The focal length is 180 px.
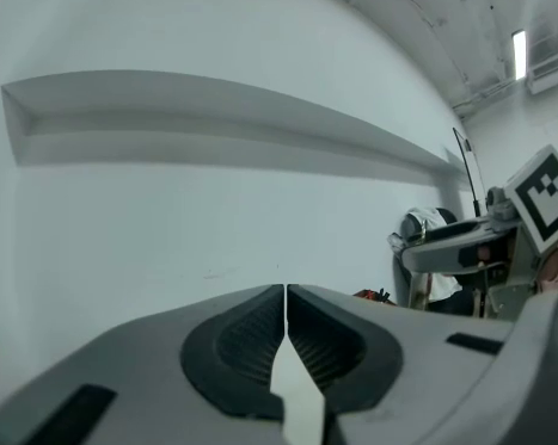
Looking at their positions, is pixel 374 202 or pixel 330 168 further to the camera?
pixel 374 202

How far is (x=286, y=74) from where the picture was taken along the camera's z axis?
1.286ft

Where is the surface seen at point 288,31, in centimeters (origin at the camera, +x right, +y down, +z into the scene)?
(3.2, -66.4, 41.9)

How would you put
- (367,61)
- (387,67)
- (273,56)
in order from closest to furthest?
(273,56) < (367,61) < (387,67)

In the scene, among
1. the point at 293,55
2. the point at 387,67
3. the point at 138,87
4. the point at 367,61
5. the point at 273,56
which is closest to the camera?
the point at 138,87

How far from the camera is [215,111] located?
0.434 meters

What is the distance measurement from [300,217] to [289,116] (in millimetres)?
325

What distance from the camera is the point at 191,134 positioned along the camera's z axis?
1.442 ft

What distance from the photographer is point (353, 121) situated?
53.6 cm

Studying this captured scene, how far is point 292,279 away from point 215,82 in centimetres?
57.1

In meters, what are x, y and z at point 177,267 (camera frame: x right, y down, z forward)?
(-0.245, 0.117, 0.410)

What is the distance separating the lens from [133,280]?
36.0 centimetres

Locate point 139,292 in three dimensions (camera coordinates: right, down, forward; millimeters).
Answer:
(-328, 178, 363)

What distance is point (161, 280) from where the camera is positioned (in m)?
0.391

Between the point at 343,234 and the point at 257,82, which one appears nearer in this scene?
the point at 257,82

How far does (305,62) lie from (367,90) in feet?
1.068

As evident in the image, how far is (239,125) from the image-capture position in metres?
0.506

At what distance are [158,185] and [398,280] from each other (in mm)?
1060

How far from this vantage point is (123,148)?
1.171ft

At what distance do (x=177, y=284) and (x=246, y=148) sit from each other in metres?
0.421

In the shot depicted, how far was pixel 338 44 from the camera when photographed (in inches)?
21.61

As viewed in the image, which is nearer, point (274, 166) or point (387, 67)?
point (274, 166)

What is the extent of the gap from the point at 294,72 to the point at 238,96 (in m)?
0.189
